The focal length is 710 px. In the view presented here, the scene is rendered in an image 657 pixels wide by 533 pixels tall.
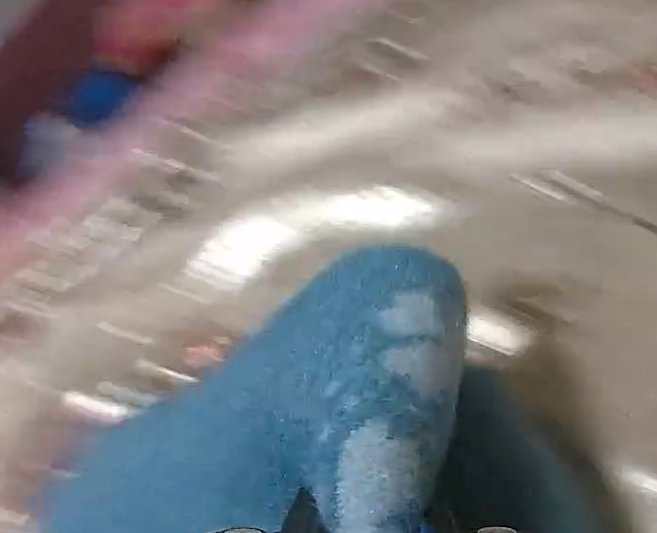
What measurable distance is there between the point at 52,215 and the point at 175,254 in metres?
0.47

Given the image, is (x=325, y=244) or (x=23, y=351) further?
(x=23, y=351)

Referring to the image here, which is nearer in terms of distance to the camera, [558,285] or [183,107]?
[558,285]

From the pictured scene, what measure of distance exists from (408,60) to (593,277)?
297 millimetres

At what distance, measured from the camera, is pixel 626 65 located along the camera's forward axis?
0.35m

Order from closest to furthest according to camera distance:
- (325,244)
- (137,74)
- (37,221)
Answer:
1. (325,244)
2. (37,221)
3. (137,74)

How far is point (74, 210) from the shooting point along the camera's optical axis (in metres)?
0.81

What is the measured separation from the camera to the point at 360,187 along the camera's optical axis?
1.356ft

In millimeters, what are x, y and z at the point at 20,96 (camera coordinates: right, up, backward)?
(-974, 549, -2071)

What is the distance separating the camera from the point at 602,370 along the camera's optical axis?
222mm

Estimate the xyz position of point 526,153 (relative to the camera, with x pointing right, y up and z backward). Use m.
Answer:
(0.099, 0.058, -0.347)

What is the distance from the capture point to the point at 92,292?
562mm

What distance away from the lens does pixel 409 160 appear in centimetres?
40.5

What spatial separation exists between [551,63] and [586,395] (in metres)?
0.25

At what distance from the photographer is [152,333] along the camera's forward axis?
0.44 metres

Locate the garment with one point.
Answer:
(334, 395)

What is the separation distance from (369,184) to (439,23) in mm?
197

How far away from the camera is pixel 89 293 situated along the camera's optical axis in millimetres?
562
